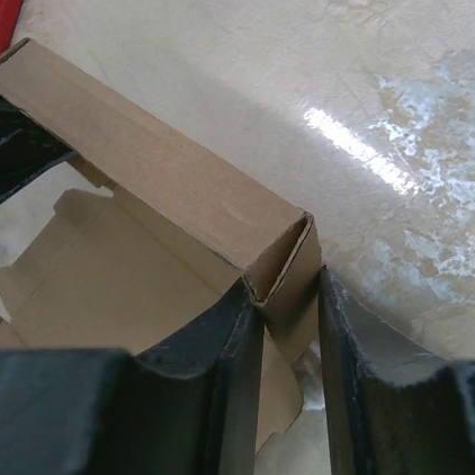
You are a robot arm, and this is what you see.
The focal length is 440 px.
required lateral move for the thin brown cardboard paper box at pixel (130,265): Left
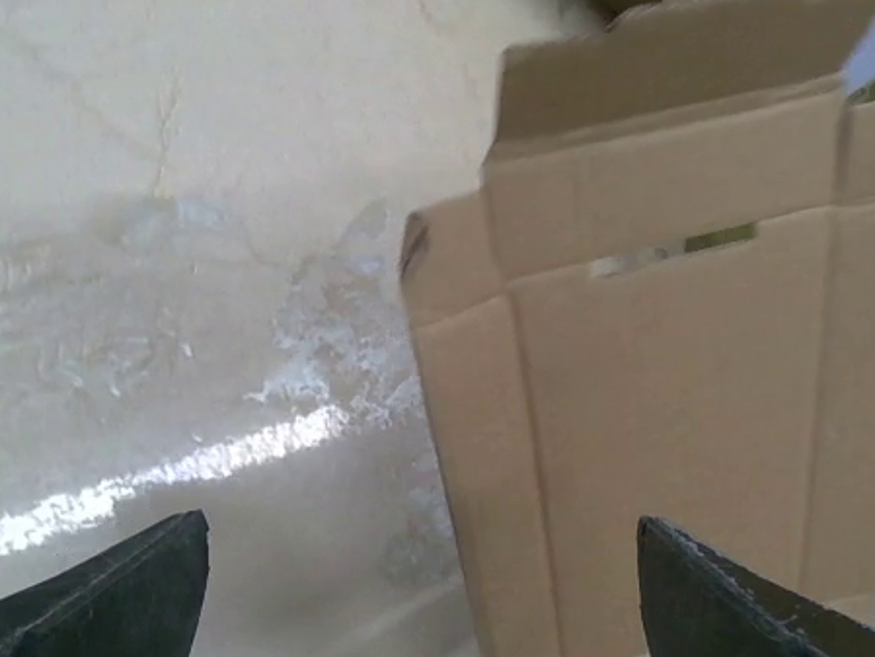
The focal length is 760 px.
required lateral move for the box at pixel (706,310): Right
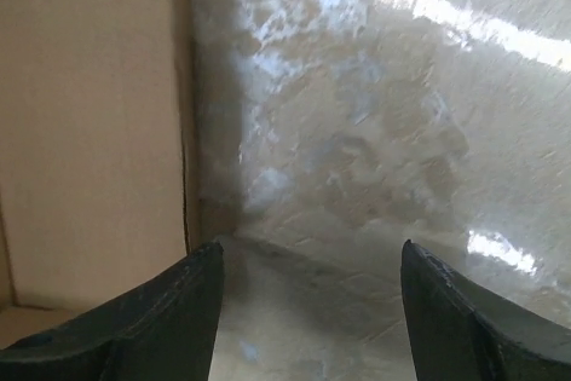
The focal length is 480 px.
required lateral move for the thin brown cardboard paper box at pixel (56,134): Left
